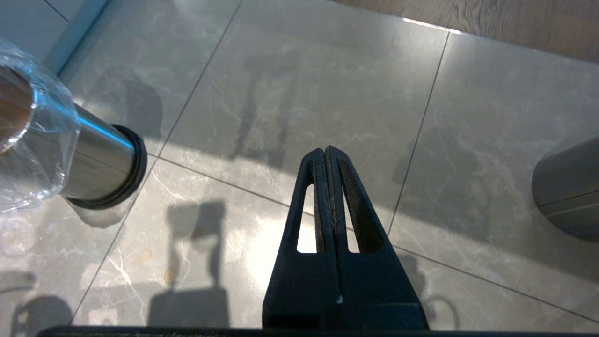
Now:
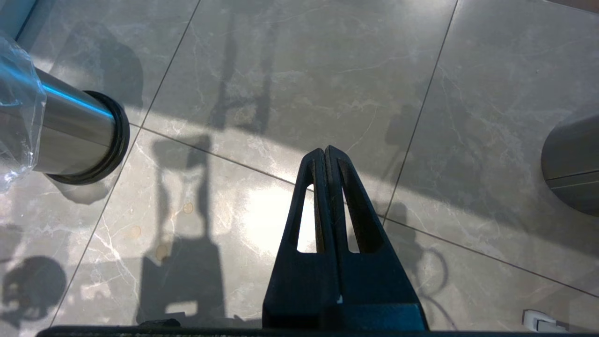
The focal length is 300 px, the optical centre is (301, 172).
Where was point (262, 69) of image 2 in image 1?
[270, 106]
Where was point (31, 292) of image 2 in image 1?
[40, 314]
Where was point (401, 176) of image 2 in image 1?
[400, 202]
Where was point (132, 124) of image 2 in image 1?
[149, 154]
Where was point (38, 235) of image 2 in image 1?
[53, 257]
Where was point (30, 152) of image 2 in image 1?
[62, 174]
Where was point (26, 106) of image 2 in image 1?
[64, 133]
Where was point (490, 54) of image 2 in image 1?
[477, 92]
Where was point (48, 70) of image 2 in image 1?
[81, 105]
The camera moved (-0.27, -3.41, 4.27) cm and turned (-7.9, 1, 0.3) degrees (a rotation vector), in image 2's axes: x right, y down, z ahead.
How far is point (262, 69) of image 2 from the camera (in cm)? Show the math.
Match in image 1: (270, 106)
Lens distortion: small
Corrected for the turn = (270, 106) rotated by (7.9, -1, -0.3) degrees = (263, 61)
Shift in y = 61 − 69 = -8 px, too small to triangulate
Estimated depth ≈ 69.0 cm
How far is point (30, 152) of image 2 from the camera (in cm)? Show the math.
Match in image 1: (62, 174)
Lens distortion: small
Corrected for the turn = (62, 174) rotated by (7.9, -1, -0.3) degrees = (51, 133)
Shift in x = 51 − 30 = 21 px
Pixels from centre = 51 − 301 = -250 px
Depth = (focal length × move right − pixels from centre × move ahead) ÷ shift = (300 × (-0.27) − (-250) × 4.27) ÷ 21 = (-81 − (-1067.5)) ÷ 21 = 986.5 ÷ 21 = 47.0 cm
